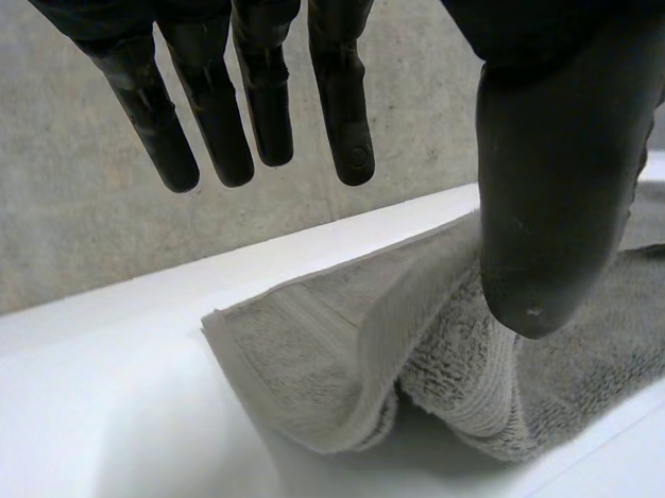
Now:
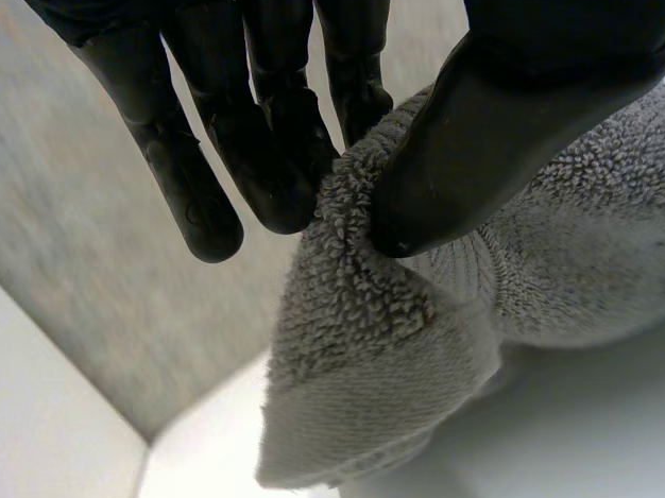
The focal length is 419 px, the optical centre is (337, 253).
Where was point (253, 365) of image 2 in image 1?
[106, 284]
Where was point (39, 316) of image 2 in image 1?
out of view
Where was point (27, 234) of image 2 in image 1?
out of view
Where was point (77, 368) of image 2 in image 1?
out of view
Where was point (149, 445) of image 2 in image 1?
out of view
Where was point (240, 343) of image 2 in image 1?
[101, 260]
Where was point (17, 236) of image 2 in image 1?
out of view
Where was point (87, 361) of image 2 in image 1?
out of view
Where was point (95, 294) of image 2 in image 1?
out of view
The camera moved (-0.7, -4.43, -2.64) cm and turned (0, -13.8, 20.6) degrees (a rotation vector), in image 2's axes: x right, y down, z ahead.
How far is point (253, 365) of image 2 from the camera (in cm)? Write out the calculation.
In image 1: (106, 284)
Lens distortion: small
With the camera's turn undone = (106, 284) rotated by (0, 13.8, -20.6) degrees = (245, 337)
Parallax in y = 337 - 365 = -28 px
Pixels from centre = 337 - 253 = 84 px
Depth = (focal length * move down - pixels from centre * move ahead) / parallax = (419 * (-4.43) - 84 * (-2.64)) / (-28) = (-1856.17 - (-221.76)) / (-28) = -1634.41 / (-28) = 58.4 cm
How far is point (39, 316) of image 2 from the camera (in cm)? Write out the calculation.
In image 1: out of view, so can't triangulate
Estimated depth ≈ 58.1 cm
